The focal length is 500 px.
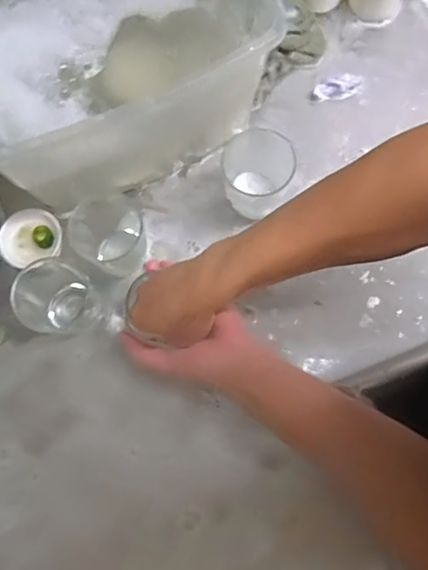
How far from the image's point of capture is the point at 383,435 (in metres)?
0.400

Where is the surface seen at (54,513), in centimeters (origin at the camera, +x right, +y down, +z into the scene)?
(-17.4, 24.9, 53.2)

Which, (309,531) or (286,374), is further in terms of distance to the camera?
(309,531)

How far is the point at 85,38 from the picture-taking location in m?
0.538

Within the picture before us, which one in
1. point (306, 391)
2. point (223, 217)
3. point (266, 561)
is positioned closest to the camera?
point (306, 391)

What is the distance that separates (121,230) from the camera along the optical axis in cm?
59.1

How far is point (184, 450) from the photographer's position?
0.549 meters

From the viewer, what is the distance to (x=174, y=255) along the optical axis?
1.980ft

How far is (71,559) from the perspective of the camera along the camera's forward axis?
51.3 cm

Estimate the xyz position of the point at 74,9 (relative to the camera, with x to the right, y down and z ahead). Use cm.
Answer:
(-15.6, -30.7, 55.6)

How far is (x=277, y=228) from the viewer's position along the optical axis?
377mm

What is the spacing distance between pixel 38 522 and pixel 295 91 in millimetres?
596

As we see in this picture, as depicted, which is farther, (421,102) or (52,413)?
(421,102)

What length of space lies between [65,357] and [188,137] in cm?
28.8

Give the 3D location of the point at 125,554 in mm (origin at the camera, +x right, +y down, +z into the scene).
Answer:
(-93, 285, 516)

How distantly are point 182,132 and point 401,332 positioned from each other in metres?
0.330

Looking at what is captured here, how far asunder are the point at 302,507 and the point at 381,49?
0.575 meters

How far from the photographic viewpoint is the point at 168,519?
1.738ft

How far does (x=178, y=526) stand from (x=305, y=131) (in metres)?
0.492

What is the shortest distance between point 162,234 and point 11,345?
0.730ft

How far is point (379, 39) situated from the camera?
0.665 metres

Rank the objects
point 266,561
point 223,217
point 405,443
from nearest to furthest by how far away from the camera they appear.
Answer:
1. point 405,443
2. point 266,561
3. point 223,217

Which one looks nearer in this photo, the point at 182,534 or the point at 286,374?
the point at 286,374
